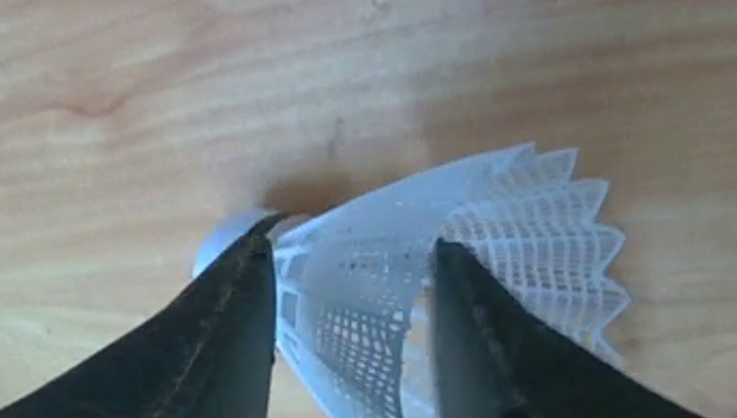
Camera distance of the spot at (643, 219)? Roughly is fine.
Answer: about 16 centimetres
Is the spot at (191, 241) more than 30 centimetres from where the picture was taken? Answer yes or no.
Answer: no
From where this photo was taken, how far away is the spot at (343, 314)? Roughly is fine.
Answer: about 15 centimetres
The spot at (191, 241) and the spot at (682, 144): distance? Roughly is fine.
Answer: about 11 centimetres
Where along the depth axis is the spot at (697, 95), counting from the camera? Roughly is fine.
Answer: about 15 centimetres
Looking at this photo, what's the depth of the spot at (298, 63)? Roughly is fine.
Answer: about 18 centimetres
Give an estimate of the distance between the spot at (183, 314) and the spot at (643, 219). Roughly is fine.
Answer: about 9 centimetres
